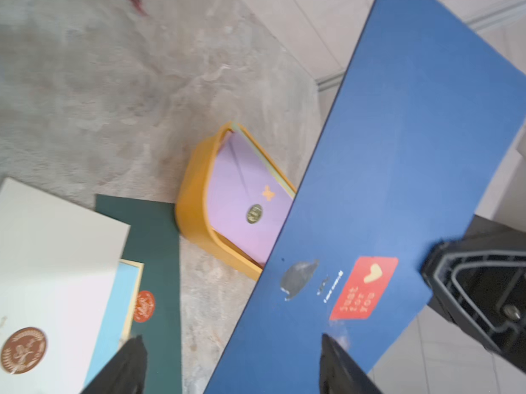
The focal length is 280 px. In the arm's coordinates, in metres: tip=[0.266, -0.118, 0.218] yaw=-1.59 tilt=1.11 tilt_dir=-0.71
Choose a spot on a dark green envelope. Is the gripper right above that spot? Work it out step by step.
Dark green envelope: pixel (153, 241)
Spot straight below the gripper: (22, 305)
Gap right in the image ≈ 0.114 m
Gap up in the image ≈ 0.054 m
Image right, in the arm's axes = (cos(yaw), sin(yaw)) = (cos(-1.59), sin(-1.59)) = (-0.019, -1.000)
Image up, in the arm's axes = (-sin(yaw), cos(yaw)) = (1.000, -0.019)
Move = gap right * image right + gap up * image up = 0.114 * (-0.019, -1.000) + 0.054 * (1.000, -0.019) = (0.052, -0.115) m
New position = tip + move = (0.266, -0.118) + (0.052, -0.115) = (0.318, -0.233) m
Length of the move = sqrt(0.052^2 + (-0.115)^2) = 0.126 m
Lined up (within 0.02 m)? 0.126 >= 0.02, so no
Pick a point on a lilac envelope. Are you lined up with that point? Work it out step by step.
Lilac envelope: pixel (246, 196)
Spot straight below the gripper: (22, 305)
Gap right in the image ≈ 0.227 m
Gap up in the image ≈ 0.117 m
Image right, in the arm's axes = (cos(yaw), sin(yaw)) = (cos(-1.59), sin(-1.59)) = (-0.019, -1.000)
Image up, in the arm's axes = (-sin(yaw), cos(yaw)) = (1.000, -0.019)
Move = gap right * image right + gap up * image up = 0.227 * (-0.019, -1.000) + 0.117 * (1.000, -0.019) = (0.113, -0.229) m
New position = tip + move = (0.266, -0.118) + (0.113, -0.229) = (0.379, -0.347) m
Length of the move = sqrt(0.113^2 + (-0.229)^2) = 0.255 m
Lined up (within 0.02 m)? 0.255 >= 0.02, so no
